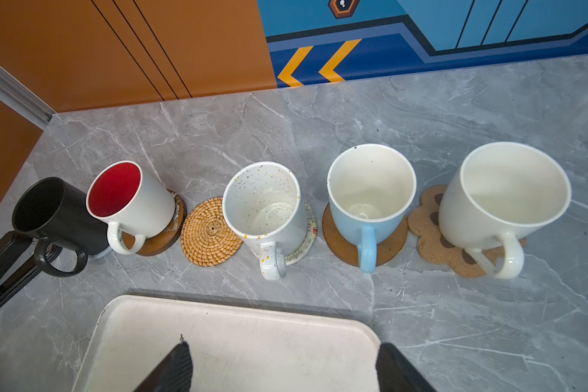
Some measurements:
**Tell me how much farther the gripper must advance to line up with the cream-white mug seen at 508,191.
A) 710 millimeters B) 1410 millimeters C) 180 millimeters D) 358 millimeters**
C) 180 millimeters

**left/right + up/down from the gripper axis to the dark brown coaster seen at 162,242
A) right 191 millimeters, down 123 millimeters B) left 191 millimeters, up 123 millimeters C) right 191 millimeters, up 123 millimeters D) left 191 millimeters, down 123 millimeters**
D) left 191 millimeters, down 123 millimeters

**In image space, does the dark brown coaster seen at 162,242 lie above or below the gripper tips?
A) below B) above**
B) above

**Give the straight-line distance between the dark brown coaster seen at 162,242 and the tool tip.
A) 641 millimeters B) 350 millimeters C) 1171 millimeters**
B) 350 millimeters

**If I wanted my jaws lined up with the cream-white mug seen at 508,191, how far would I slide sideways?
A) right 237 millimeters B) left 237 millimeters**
A) right 237 millimeters

